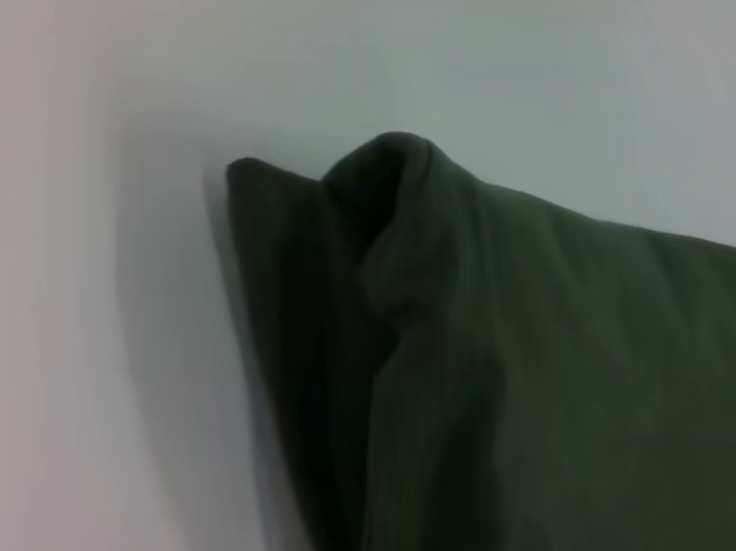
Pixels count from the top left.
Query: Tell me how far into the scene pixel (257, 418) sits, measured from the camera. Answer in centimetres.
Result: about 19.7 centimetres
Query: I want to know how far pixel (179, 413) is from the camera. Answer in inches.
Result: about 7.3 inches
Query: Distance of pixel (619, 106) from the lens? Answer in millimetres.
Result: about 384 millimetres
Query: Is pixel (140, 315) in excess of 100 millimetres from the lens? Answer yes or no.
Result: yes
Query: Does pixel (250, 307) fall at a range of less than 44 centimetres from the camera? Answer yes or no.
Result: yes
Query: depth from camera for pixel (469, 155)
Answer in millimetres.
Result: about 294 millimetres
